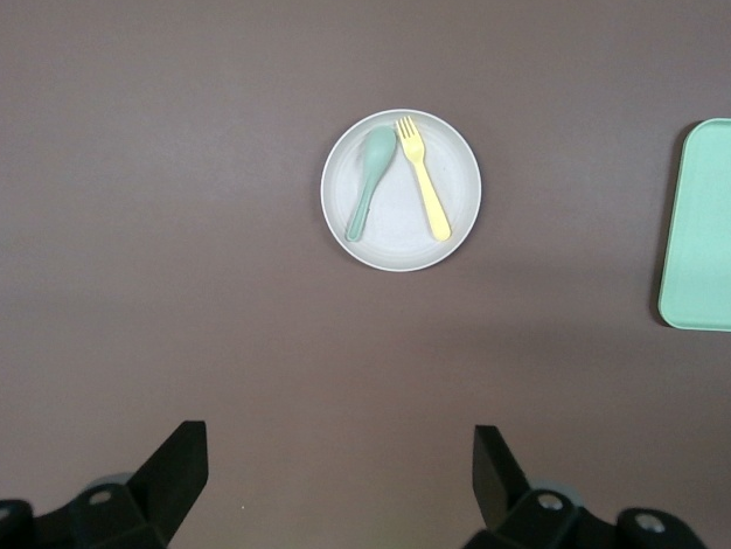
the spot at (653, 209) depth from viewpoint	576 millimetres
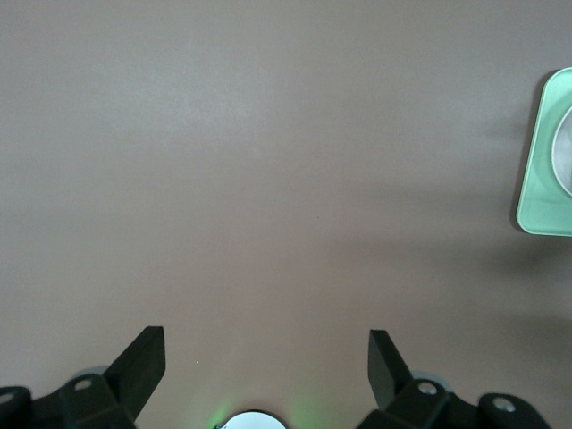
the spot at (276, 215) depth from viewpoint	614 millimetres
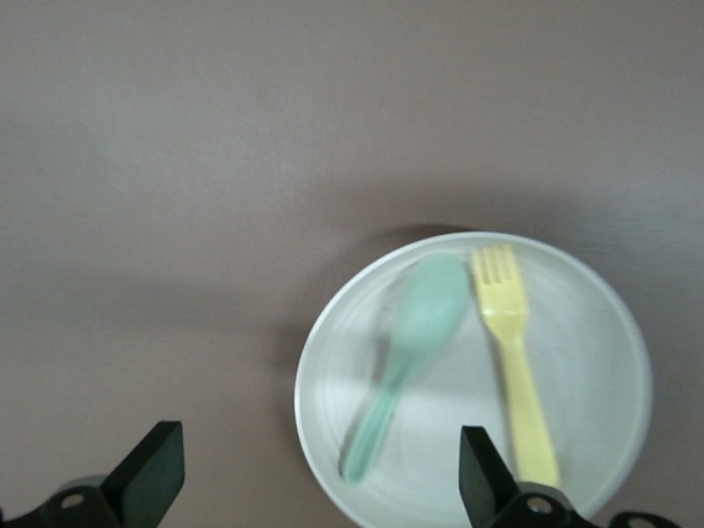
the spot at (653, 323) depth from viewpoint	286 millimetres
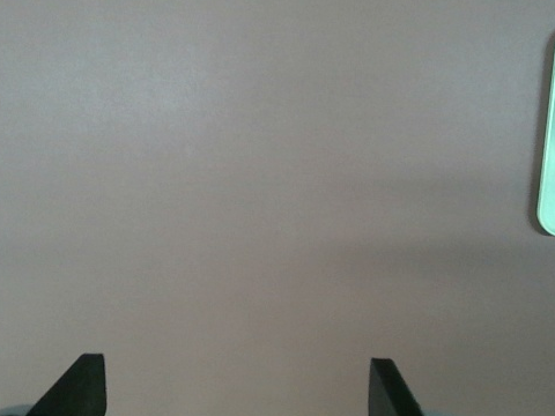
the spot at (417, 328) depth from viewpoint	616 millimetres
